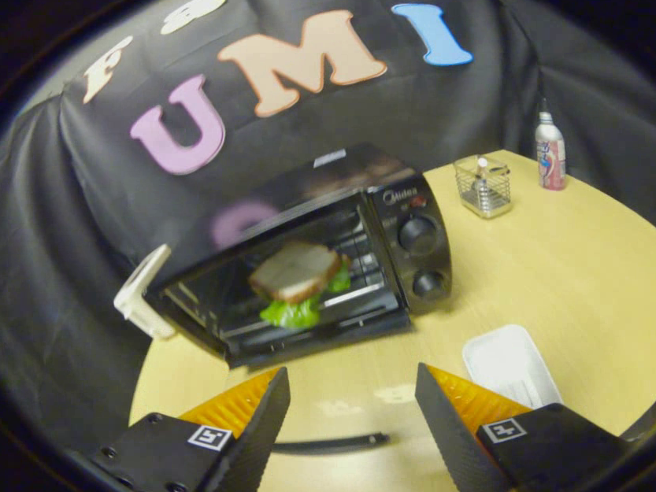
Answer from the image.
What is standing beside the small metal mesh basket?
A pink and white bottle stands next to the basket.

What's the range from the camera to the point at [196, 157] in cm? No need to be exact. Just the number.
65

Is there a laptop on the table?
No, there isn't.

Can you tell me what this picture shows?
A fisheye view from behind a gripper with two jaws shows a round table with a black toaster oven, food, a few containers and big colourful letters on a dark curtain behind.

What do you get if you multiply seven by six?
Forty-two

